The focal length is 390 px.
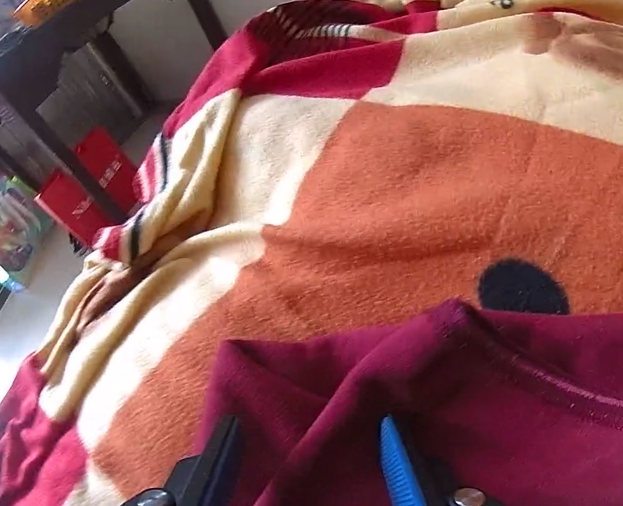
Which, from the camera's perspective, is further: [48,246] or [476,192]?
[48,246]

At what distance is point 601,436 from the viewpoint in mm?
82

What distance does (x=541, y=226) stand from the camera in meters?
0.12

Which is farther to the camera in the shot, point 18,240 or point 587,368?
point 18,240

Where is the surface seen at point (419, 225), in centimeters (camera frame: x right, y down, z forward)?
(4.0, -1.1, 14.5)

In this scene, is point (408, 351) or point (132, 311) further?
point (132, 311)

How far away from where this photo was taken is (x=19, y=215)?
1.44m

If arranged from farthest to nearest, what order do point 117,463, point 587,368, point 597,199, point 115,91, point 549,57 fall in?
point 115,91
point 549,57
point 117,463
point 597,199
point 587,368

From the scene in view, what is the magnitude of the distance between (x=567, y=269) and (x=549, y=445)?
6.1 cm

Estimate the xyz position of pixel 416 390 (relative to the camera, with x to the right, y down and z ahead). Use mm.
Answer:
(30, 38, 103)

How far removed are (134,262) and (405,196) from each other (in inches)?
6.07

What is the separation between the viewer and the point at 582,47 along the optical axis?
0.541ft

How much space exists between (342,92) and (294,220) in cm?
9.6

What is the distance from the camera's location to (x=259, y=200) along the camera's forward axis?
20.6 centimetres

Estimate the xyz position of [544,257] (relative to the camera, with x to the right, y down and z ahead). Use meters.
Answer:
(0.082, -0.002, 0.121)

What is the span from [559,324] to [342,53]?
216 mm

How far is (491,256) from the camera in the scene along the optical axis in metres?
0.13

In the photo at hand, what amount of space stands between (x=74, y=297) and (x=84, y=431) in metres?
0.11

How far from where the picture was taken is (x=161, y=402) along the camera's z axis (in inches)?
5.99

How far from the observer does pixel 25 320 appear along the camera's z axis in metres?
1.30

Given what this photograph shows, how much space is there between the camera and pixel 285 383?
0.13m

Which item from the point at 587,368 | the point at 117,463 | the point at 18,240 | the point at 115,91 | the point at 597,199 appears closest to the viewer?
the point at 587,368

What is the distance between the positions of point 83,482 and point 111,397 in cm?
4.8
